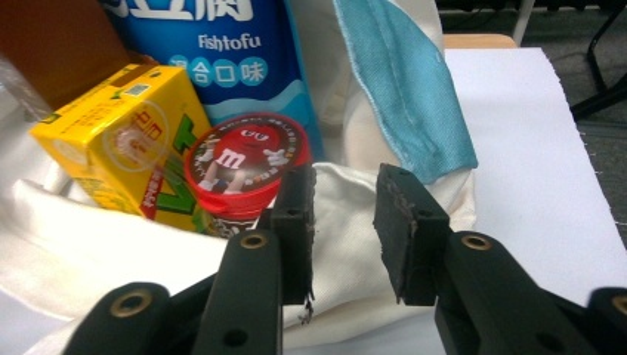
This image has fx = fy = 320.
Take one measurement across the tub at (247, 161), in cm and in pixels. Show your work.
Real size ≈ 6.5 cm
Edge pixels: (202, 207), (284, 117)
Size in pixels = √((284 − 202)² + (207 − 117)²) = 122 px
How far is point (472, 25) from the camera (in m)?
1.724
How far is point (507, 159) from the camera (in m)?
0.236
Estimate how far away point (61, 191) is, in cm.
20.1
